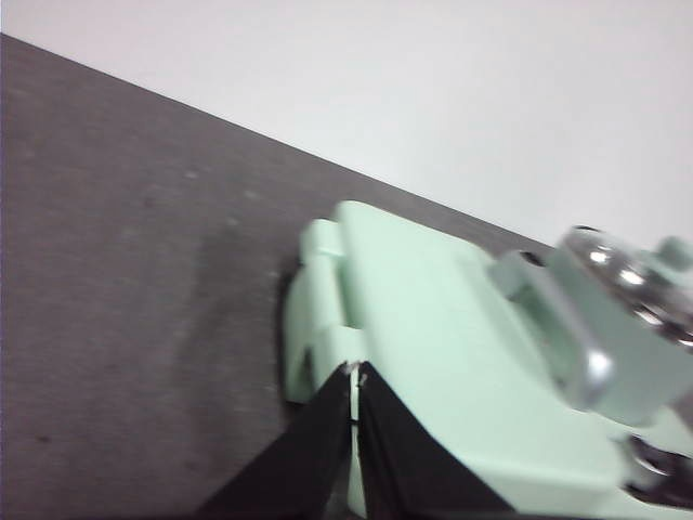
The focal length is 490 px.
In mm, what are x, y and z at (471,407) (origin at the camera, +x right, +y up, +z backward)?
(63, -79, -265)

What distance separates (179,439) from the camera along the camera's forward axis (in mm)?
274

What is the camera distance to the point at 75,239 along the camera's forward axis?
35.8cm

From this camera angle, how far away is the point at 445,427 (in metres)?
0.244

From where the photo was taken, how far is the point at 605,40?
68.6 cm

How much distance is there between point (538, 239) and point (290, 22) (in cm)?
54.7

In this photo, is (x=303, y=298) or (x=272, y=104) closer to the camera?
(x=303, y=298)

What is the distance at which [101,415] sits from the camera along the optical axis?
26.4 centimetres

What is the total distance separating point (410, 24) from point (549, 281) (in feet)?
1.405

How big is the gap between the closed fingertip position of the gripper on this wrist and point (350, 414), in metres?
0.019

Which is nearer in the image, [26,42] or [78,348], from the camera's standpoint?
[78,348]

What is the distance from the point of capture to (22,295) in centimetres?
30.0

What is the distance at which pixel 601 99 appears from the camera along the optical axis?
735 millimetres

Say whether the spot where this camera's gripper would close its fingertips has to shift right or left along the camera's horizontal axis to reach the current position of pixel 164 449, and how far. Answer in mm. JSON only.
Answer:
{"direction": "left", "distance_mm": 103}

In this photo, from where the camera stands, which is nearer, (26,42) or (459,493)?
(459,493)

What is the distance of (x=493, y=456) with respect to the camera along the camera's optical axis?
0.804 ft

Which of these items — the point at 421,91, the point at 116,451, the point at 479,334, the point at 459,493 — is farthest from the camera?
the point at 421,91

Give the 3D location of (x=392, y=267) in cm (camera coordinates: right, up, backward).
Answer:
(2.7, -0.5, -35.4)

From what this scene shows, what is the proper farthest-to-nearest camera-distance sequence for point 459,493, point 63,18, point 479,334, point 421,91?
1. point 421,91
2. point 63,18
3. point 479,334
4. point 459,493

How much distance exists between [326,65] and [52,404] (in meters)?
0.531

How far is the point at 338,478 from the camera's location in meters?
0.098

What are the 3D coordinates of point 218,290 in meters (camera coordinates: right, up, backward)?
(-0.107, -0.024, -0.385)

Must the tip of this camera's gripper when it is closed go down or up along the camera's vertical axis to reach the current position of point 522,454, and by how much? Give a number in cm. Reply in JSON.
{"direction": "down", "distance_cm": 7.0}

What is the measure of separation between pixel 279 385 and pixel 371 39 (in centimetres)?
48.8

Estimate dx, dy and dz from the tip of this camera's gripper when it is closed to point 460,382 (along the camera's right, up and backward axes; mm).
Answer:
(59, -39, -155)

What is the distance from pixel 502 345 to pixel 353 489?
0.141 meters
